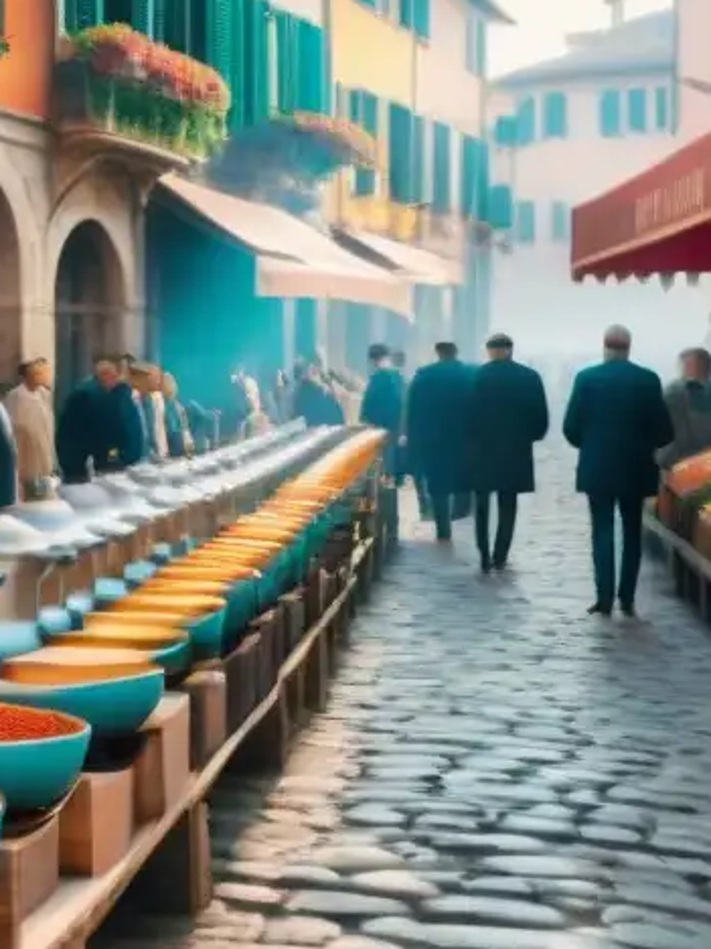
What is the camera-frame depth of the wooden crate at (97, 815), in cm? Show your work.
Opposite edges: (96, 770), (96, 876)
Actual size across the line of sight ≈ 20.9 cm
Size in the image = 876 − 770 = 106 px
Focal length ≈ 1860 px
Distance from the camera = focal length × actual size ÷ size in the image = 1860 × 20.9 ÷ 106 = 366.7 cm
